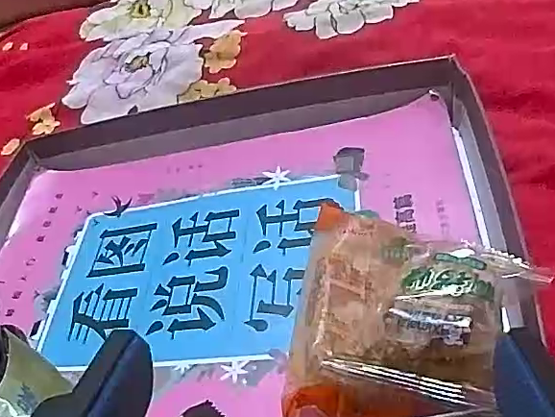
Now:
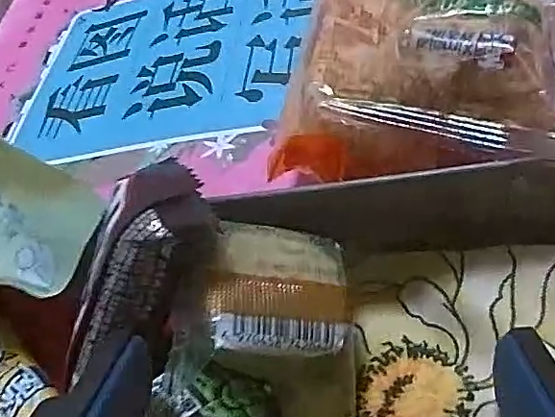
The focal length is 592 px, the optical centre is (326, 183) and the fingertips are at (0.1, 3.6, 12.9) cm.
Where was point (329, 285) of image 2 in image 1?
out of view
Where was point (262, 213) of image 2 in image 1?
out of view
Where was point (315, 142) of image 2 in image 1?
[320, 390]
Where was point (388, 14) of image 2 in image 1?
[372, 271]
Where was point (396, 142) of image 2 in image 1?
[381, 394]
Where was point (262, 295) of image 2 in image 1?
out of view
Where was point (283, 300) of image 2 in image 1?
out of view
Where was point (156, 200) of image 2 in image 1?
out of view
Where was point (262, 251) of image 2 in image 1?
out of view
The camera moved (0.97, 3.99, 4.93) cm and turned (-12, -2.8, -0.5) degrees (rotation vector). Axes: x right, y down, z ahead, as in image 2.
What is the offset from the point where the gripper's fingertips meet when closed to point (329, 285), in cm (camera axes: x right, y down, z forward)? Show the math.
In image 1: out of view, so can't triangulate
Depth by eye ≈ 13.6 cm
Right of the camera = (x - centre x) · depth / focal length = (329 - 326) · 13.6 / 592 = 0.1 cm
Down from the camera = (y - centre y) · depth / focal length = (285 - 183) · 13.6 / 592 = 2.3 cm
Offset = (right, down, depth) - fingertips = (0.1, 2.3, 13.6) - (0.1, 3.6, 12.9) = (0.0, -1.3, 0.7) cm
Would the fingertips close on that exact spot? maybe
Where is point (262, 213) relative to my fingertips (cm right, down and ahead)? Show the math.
In image 1: out of view, so can't triangulate
Depth by eye ≈ 14.8 cm
Right of the camera = (x - centre x) · depth / focal length = (262 - 326) · 14.8 / 592 = -1.6 cm
Down from the camera = (y - centre y) · depth / focal length = (213 - 183) · 14.8 / 592 = 0.8 cm
Offset = (right, down, depth) - fingertips = (-1.6, 0.8, 14.8) - (0.1, 3.6, 12.9) = (-1.7, -2.8, 1.9) cm
Would the fingertips close on that exact spot? no
